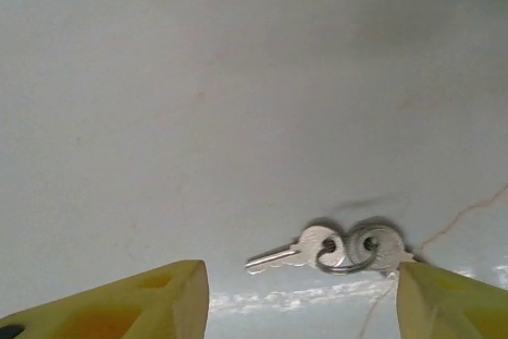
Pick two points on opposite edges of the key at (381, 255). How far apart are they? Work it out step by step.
Real size ≈ 2.0 cm
Endpoints: (359, 226), (393, 271)
Size in the image = √((393 - 359)² + (271 - 226)²) = 56 px
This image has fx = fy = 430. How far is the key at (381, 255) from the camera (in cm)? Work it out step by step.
Distance from the camera = focal length · real size / size in the image = 430 · 2.0 / 56 = 15.4 cm
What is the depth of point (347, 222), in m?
0.146
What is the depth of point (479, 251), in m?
0.138
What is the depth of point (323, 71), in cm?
13.6
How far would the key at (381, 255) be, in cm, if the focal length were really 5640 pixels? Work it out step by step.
Distance from the camera = focal length · real size / size in the image = 5640 · 2.0 / 56 = 201.4 cm
